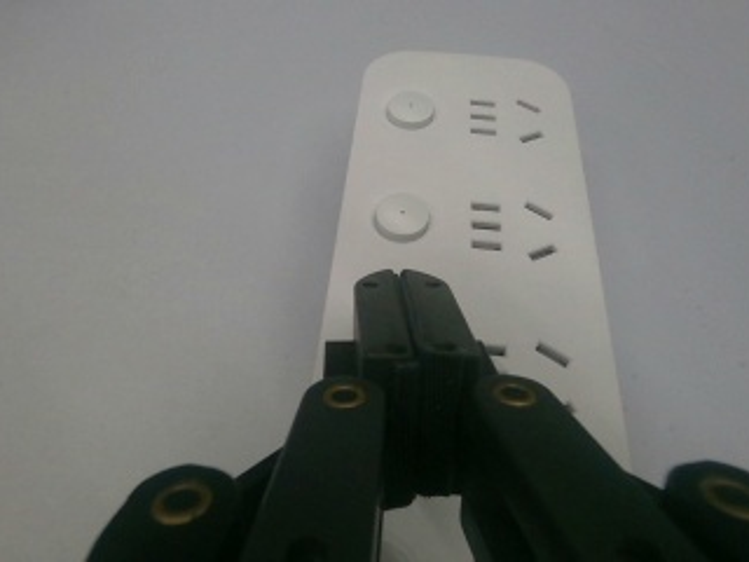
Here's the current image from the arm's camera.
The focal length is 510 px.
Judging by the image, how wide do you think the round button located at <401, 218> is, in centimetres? about 1.4 cm
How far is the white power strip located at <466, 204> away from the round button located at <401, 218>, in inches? about 0.8 in
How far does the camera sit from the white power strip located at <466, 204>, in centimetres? about 13.7 cm
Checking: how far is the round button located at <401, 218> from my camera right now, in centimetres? about 13.2 cm
